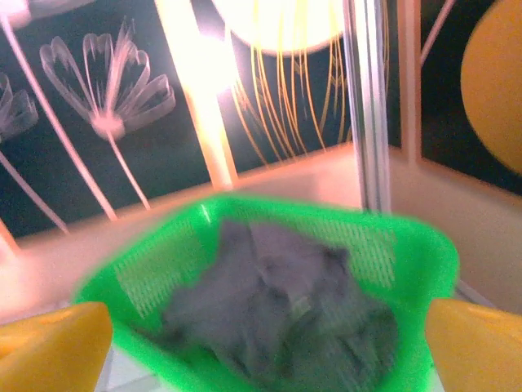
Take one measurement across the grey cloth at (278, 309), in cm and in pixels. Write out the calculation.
True size ≈ 24.1 cm
Edges: (200, 280), (393, 352)
Size in the image = sqrt((393 - 200)^2 + (352 - 280)^2) = 206 px
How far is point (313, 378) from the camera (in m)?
0.288
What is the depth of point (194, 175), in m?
0.510
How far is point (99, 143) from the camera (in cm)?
45.6
